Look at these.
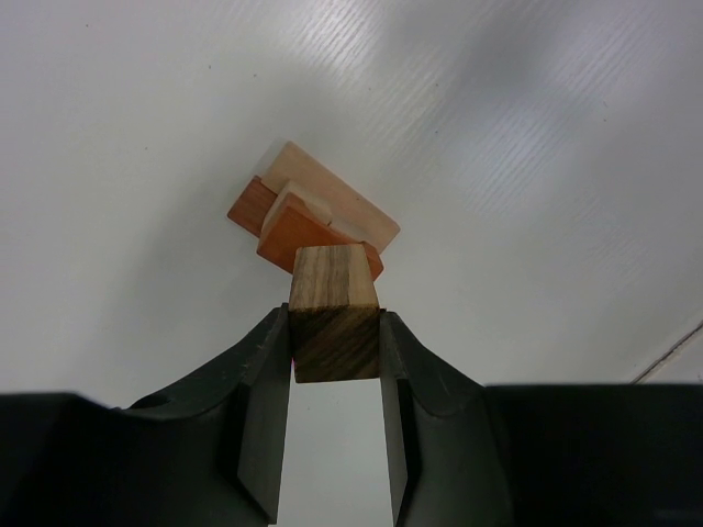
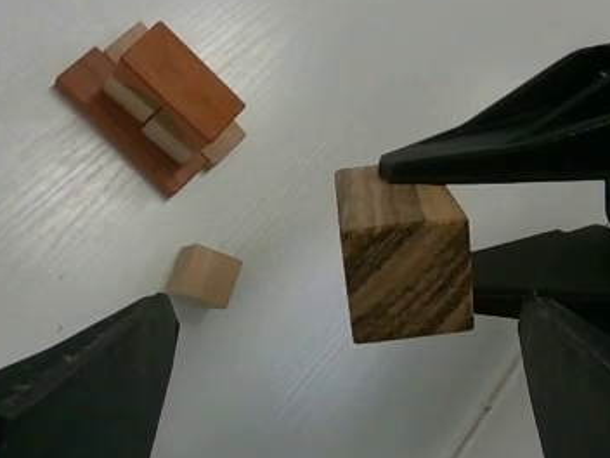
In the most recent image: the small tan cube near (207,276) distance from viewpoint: 15.0 inches.
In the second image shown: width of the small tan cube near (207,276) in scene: 1.4 inches.
